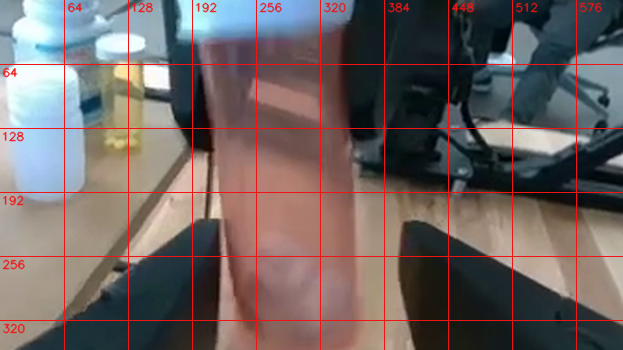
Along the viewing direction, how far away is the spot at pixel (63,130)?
27.0cm
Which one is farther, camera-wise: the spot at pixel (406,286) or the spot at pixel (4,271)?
the spot at pixel (4,271)
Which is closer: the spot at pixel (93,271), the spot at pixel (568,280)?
the spot at pixel (93,271)
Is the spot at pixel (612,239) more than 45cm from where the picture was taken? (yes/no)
yes
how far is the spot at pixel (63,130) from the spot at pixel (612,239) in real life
51.8cm
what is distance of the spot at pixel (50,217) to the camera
26.9cm
